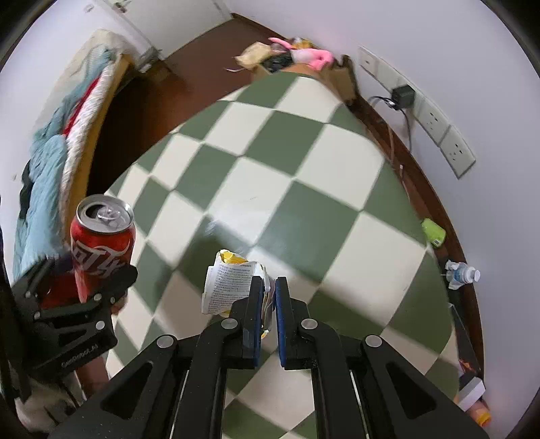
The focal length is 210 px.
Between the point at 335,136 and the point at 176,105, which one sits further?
the point at 176,105

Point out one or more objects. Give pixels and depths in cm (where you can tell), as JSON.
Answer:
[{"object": "plastic bottle", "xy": [461, 275]}, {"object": "green can", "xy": [434, 231], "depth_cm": 44.6}, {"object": "charger", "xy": [403, 96], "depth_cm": 32.3}, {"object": "pink toy", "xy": [304, 56], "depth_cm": 54.6}]

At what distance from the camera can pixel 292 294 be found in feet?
0.609

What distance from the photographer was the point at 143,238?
265 mm

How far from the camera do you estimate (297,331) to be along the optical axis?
0.073m

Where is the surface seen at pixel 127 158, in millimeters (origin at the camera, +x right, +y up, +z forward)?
(-935, 467, 1089)

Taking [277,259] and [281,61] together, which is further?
[281,61]

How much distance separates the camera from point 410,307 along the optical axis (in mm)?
147

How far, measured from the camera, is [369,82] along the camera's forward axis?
0.469 metres

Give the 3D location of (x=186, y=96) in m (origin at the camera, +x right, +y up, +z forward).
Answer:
(-0.514, 0.831, 1.034)

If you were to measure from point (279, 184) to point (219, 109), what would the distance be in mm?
169

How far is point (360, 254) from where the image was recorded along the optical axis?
173 mm

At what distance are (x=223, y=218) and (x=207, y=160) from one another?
0.290 feet

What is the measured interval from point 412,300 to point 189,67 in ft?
6.006

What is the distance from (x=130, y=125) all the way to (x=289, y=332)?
1780mm

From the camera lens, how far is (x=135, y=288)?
0.254 m

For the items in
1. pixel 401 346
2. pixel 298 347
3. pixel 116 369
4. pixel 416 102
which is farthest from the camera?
pixel 416 102

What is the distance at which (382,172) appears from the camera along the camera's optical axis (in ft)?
0.589
